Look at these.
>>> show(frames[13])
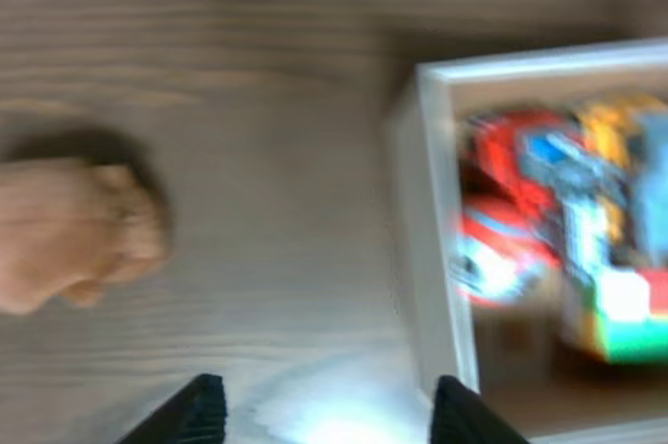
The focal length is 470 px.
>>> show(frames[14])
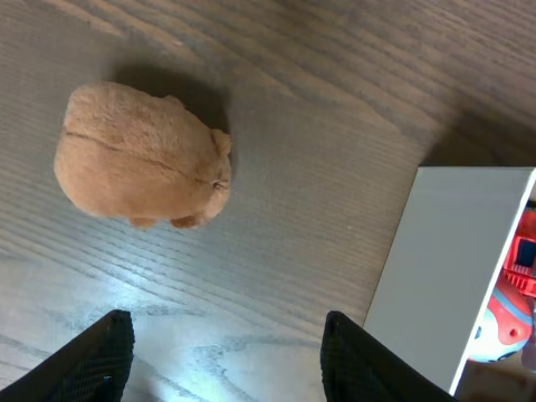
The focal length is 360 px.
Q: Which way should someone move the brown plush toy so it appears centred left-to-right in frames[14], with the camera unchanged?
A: right
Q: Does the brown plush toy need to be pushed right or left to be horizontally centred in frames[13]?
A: right
